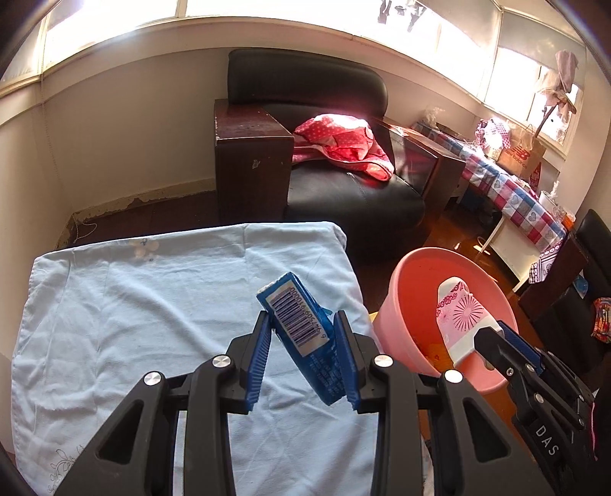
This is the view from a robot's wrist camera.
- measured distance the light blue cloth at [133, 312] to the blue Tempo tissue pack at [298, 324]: 226 millimetres
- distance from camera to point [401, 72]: 1017 millimetres
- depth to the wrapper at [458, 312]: 161 millimetres
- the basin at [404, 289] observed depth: 328 millimetres
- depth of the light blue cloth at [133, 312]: 220 millimetres
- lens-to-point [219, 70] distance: 759 millimetres
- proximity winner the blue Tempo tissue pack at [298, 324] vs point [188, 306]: the blue Tempo tissue pack at [298, 324]
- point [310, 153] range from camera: 786 millimetres
